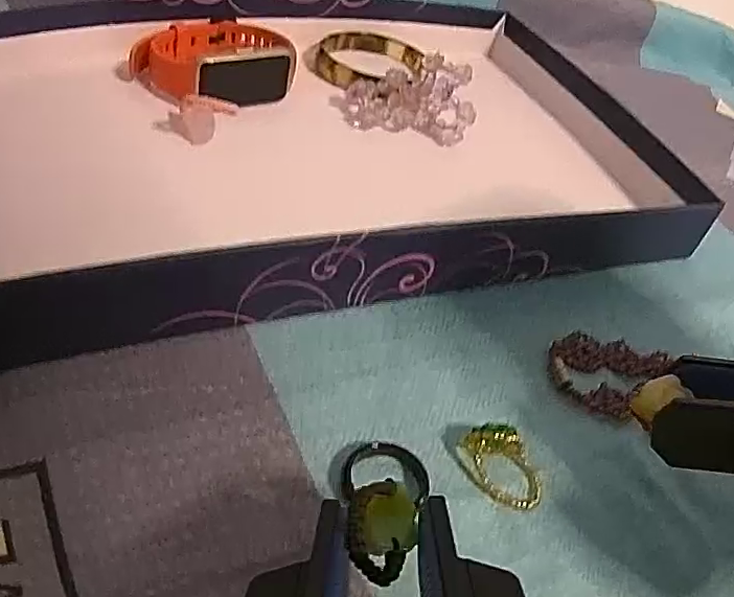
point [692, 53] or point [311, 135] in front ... Point [311, 135]
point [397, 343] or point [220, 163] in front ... Point [397, 343]
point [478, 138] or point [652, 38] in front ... Point [478, 138]
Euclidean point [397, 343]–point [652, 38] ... 47.0 cm
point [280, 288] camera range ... 17.5 cm
